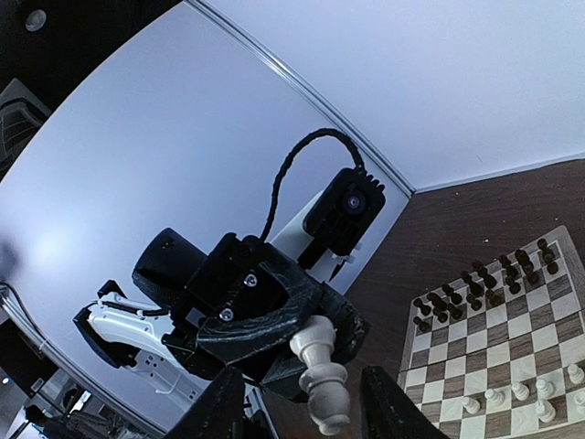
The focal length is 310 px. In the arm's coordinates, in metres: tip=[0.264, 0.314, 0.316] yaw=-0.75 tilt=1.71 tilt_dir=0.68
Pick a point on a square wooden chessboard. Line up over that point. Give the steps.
Square wooden chessboard: pixel (525, 338)
Going straight down, the gripper lands at: (302, 383)
Error right in the image ≈ 0.087 m
Error up in the image ≈ 0.159 m
Image right, in the arm's axes = (cos(yaw), sin(yaw)) = (cos(-0.75), sin(-0.75)) = (0.732, -0.682)
Image up, in the arm's axes = (-sin(yaw), cos(yaw)) = (0.682, 0.732)
Move = error right × image right + error up × image up = 0.087 × (0.732, -0.682) + 0.159 × (0.682, 0.732) = (0.172, 0.057) m
Goal = tip + move = (0.264, 0.314) + (0.172, 0.057) = (0.436, 0.371) m
Length of the move = √(0.172² + 0.057²) = 0.181 m
Lined up already (within 0.02 m)? 0.181 ≥ 0.02, so no
